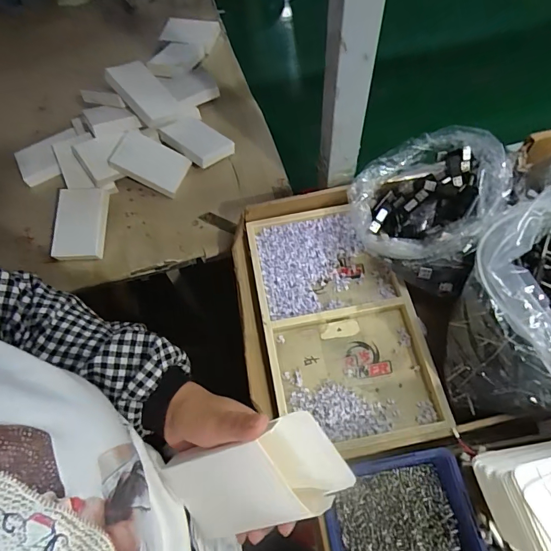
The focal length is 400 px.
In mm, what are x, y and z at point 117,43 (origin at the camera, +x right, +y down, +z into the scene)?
(-373, -547, 949)

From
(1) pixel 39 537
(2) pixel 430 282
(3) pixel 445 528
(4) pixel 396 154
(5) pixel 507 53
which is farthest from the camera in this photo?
(5) pixel 507 53

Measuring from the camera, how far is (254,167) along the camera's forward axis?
68.8 cm

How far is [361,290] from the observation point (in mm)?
562

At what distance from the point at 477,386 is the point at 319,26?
0.783 metres

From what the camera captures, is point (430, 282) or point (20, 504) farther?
point (430, 282)

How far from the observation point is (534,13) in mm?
818

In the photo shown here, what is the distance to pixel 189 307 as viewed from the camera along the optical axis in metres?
0.862

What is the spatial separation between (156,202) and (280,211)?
0.226 meters

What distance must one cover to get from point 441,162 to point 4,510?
58.9cm

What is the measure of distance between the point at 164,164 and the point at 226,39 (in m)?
0.389

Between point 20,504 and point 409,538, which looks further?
point 409,538

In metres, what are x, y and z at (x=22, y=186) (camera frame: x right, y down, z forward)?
(-0.445, -0.157, 0.709)

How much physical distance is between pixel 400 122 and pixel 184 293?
0.702 meters

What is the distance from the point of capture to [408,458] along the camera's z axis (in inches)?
16.57

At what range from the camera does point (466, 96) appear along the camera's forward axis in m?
0.944

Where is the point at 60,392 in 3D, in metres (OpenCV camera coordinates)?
(-0.130, 0.071, 0.243)

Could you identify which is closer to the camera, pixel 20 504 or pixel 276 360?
pixel 20 504

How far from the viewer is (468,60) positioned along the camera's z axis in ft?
2.863

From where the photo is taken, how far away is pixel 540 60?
0.829m

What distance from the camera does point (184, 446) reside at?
1.107 ft

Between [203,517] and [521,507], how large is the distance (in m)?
0.264

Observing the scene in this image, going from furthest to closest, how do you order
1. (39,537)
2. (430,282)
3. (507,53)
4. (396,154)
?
1. (507,53)
2. (396,154)
3. (430,282)
4. (39,537)
